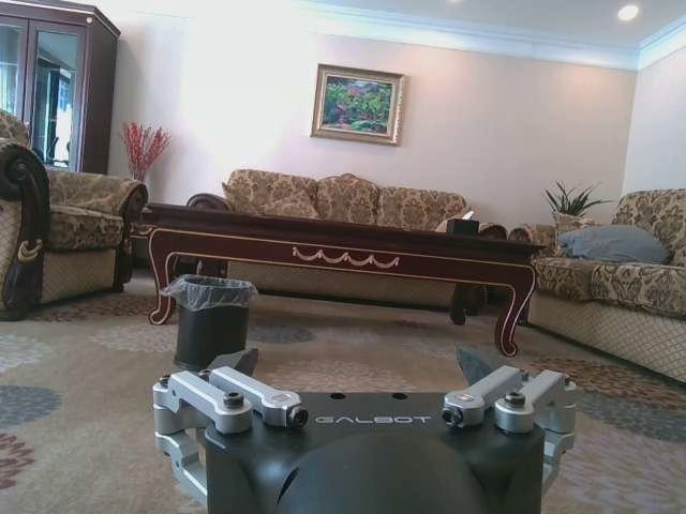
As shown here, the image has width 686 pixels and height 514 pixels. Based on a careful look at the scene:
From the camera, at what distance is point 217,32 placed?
371.1 cm

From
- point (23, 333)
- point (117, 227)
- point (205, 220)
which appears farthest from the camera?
point (117, 227)

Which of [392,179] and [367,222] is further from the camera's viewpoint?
[392,179]

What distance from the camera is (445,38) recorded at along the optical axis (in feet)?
12.426

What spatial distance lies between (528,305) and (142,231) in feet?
8.111

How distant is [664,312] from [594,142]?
2876mm

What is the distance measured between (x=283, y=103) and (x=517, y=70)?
2165 millimetres

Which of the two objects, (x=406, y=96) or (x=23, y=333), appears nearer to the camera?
(x=23, y=333)

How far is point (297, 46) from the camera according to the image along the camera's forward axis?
374.5 cm

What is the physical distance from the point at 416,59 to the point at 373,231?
2.759 m

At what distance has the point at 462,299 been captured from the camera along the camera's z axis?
2.524 metres

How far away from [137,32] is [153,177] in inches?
50.36

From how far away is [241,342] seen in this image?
1319mm

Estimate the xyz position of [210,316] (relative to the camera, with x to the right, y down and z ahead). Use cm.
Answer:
(-37.0, 16.4, 122.3)

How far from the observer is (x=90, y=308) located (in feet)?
6.287

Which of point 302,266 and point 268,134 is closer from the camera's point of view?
point 302,266

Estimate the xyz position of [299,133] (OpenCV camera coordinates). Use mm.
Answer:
(-343, -1149, 3793)

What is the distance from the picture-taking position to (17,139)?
86.59 inches

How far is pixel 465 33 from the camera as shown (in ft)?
12.434

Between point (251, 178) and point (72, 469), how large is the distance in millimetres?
3005

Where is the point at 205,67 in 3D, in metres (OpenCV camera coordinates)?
(-1.181, -1.720, 3.726)

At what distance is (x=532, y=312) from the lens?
2.559 metres

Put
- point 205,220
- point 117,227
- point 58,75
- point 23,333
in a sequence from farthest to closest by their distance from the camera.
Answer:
point 58,75 → point 117,227 → point 205,220 → point 23,333
